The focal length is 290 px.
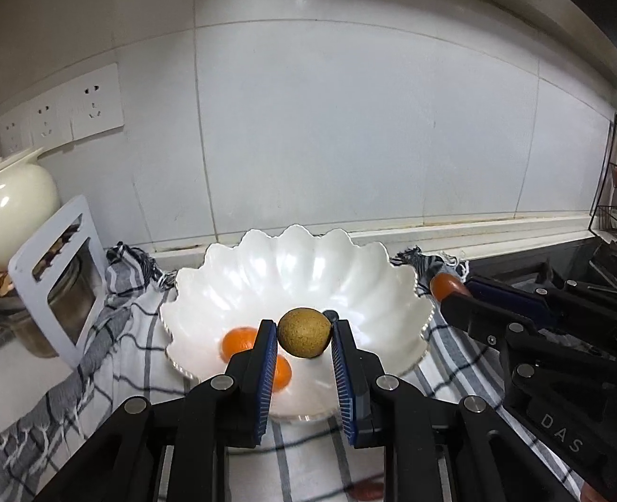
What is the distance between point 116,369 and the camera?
25.8 cm

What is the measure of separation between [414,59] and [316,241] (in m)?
0.302

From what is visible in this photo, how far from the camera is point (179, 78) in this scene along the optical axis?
0.289 m

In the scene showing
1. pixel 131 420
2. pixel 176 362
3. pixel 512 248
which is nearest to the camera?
pixel 131 420

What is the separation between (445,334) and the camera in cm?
30.9

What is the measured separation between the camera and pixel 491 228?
49.0cm

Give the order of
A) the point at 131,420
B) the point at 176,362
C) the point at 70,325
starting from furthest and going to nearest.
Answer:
the point at 70,325 > the point at 176,362 > the point at 131,420

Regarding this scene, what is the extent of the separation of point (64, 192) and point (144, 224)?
15.1 cm

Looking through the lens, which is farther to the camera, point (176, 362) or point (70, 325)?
point (70, 325)

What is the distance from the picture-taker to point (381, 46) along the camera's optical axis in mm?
308

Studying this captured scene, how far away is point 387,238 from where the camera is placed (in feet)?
1.497

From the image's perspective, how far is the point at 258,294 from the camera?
1.224 feet

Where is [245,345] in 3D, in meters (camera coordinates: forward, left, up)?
(0.264, 0.060, -0.091)

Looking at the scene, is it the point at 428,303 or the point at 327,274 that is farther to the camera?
the point at 327,274

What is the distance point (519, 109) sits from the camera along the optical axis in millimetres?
378

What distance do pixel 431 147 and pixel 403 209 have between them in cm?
11.0

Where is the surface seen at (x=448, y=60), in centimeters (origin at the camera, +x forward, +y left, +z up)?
(32.5, -20.7, 28.1)

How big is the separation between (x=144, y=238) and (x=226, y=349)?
0.798ft

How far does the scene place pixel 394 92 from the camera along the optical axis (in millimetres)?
347

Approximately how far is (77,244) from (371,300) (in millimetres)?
390

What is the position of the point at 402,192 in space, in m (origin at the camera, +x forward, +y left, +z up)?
(0.434, -0.148, 0.092)

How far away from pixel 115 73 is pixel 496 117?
1.905ft

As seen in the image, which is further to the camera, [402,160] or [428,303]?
[402,160]
